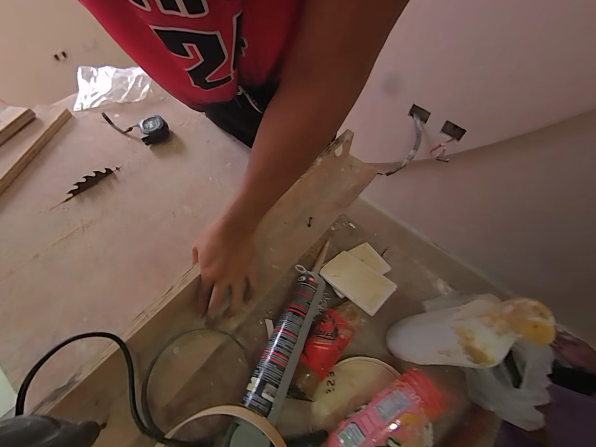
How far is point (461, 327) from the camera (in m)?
0.301
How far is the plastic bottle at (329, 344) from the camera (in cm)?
42.1
